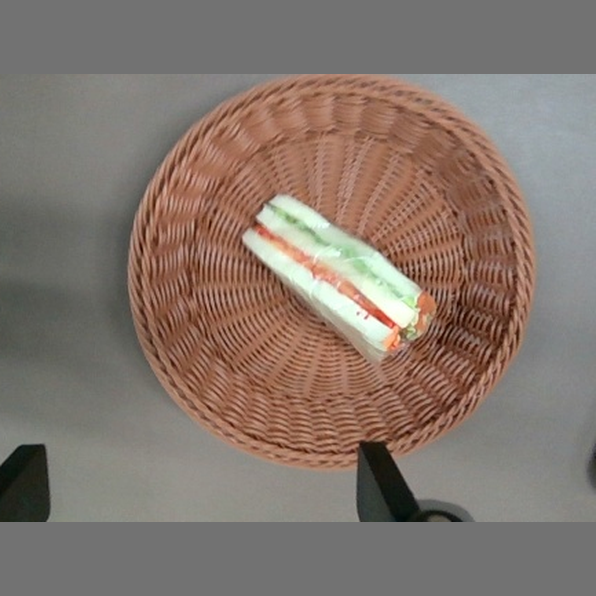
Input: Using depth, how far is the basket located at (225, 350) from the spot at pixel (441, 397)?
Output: Approximately 176 mm
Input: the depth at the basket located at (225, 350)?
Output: Approximately 443 mm
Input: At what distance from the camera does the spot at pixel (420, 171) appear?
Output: Approximately 410 mm
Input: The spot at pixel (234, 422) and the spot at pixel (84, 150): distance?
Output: Approximately 242 mm
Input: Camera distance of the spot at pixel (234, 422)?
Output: Approximately 418 mm
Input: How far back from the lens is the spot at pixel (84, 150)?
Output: Approximately 404 mm
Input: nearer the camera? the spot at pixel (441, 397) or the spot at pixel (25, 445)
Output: The spot at pixel (25, 445)
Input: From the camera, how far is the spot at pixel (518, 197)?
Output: Approximately 375 mm
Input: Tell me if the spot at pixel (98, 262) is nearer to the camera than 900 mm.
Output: Yes
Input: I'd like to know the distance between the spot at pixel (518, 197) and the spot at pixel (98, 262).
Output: Approximately 324 mm
